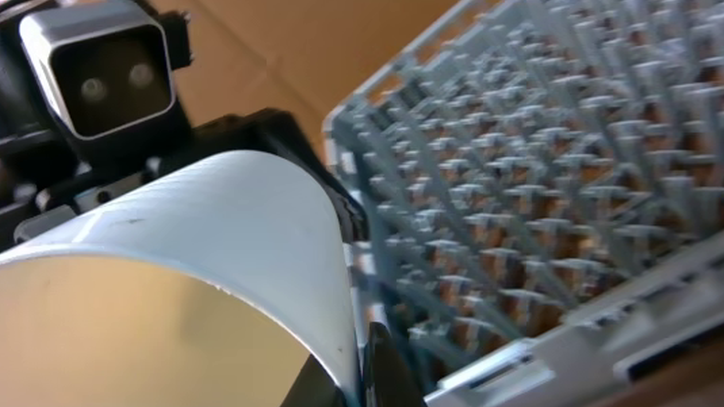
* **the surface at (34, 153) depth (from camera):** 8.9 in
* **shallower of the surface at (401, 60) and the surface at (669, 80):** The surface at (669, 80)
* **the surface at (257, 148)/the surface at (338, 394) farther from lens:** The surface at (257, 148)
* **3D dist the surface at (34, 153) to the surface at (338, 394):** 9.5 in
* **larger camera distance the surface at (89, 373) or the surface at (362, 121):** The surface at (362, 121)
